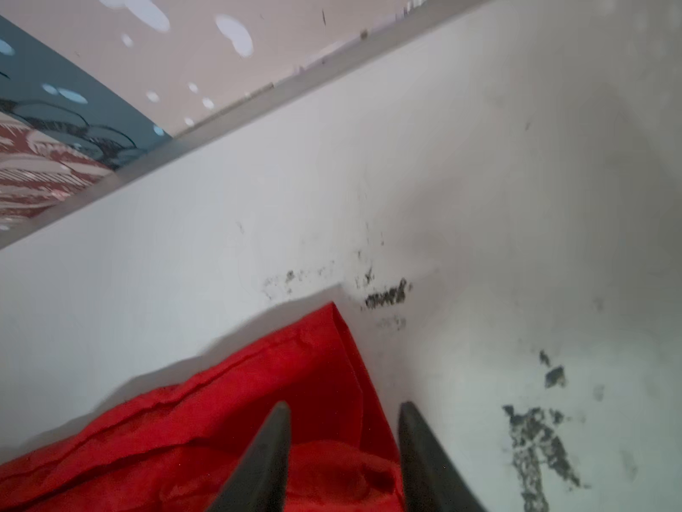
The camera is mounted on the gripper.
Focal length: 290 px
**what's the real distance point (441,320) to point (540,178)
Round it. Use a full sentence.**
Going straight from point (441,320) to point (540,178) covers 8 centimeters.

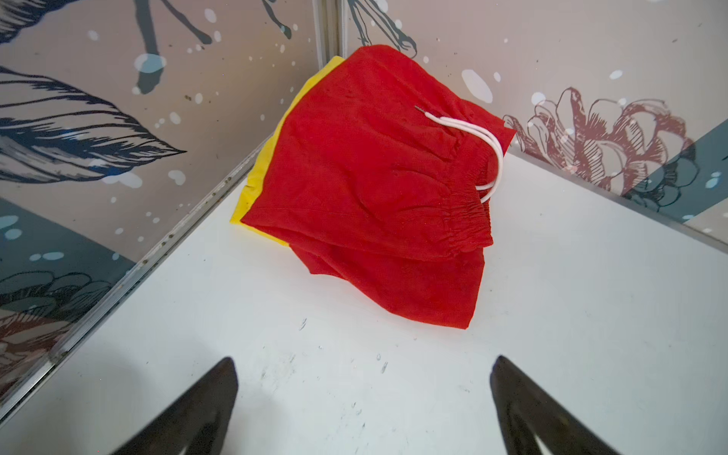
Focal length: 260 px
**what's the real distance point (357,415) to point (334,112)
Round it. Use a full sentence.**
Going straight from point (357,415) to point (334,112) covers 30 centimeters.

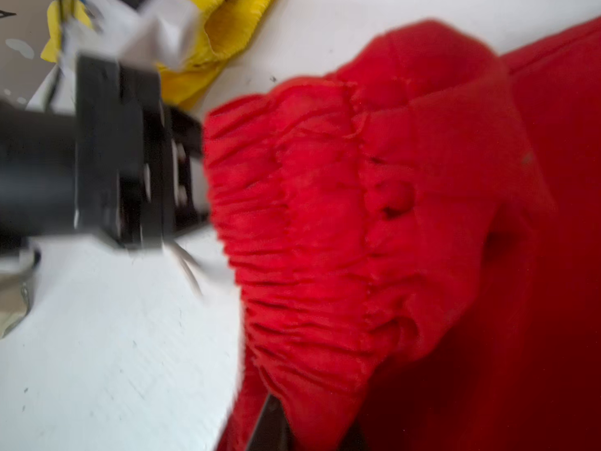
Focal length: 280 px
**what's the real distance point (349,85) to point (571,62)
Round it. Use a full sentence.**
Going straight from point (349,85) to point (571,62) covers 16 centimeters.

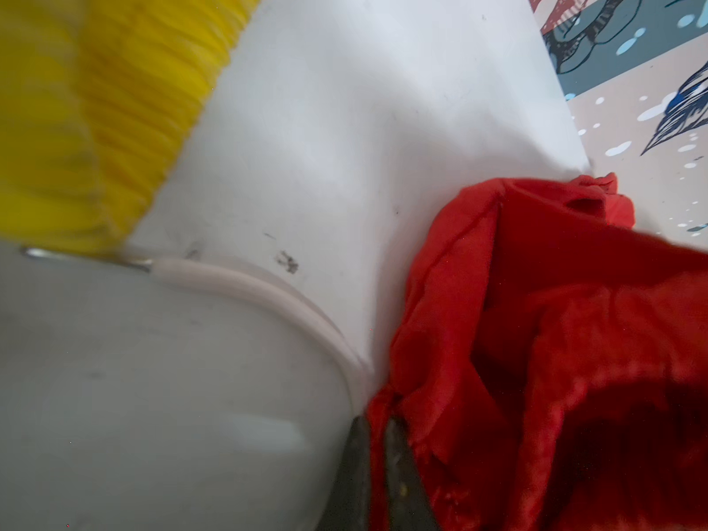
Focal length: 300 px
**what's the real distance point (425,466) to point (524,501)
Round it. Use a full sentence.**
Going straight from point (425,466) to point (524,501) covers 3 centimeters.

